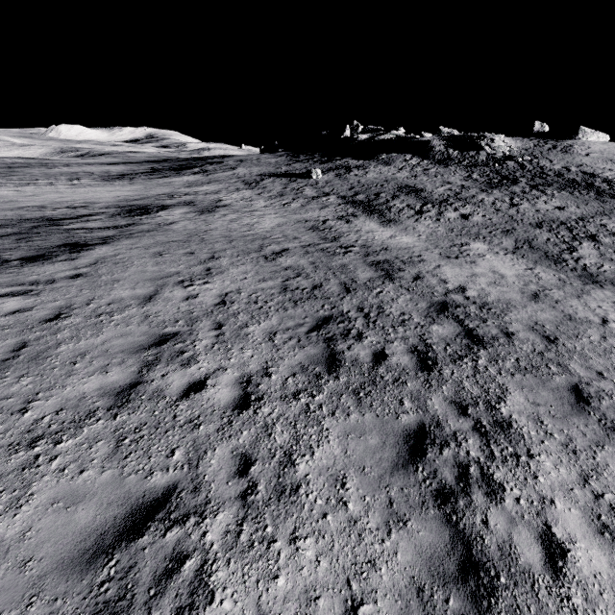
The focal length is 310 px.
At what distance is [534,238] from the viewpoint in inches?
699

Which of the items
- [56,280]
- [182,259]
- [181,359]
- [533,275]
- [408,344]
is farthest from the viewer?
[533,275]

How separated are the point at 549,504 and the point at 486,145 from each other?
51602 mm

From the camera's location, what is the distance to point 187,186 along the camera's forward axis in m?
30.0

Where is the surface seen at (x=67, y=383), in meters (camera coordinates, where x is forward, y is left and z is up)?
(5.72, 4.46, -1.42)

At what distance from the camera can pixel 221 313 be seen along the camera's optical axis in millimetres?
8609

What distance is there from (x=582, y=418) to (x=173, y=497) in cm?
734

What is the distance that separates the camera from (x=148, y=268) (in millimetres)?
11031

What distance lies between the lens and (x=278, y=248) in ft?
46.4

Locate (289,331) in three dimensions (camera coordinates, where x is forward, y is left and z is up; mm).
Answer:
(8078, 467, -618)

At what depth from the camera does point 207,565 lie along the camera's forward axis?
3.41 meters

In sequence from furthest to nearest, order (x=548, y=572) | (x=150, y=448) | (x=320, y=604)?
(x=150, y=448) → (x=548, y=572) → (x=320, y=604)

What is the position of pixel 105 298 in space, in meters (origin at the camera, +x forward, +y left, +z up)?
(8.86, 5.83, 0.26)

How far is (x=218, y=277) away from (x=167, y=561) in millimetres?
8506

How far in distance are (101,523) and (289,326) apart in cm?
542

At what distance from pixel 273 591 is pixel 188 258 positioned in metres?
11.0

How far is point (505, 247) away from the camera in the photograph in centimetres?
1688

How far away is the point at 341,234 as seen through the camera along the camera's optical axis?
17.1 metres

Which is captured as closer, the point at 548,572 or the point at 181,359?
the point at 548,572

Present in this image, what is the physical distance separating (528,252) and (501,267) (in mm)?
3889

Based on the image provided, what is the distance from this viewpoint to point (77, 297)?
8.80 m

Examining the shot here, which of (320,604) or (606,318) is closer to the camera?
(320,604)

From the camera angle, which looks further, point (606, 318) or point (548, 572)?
point (606, 318)
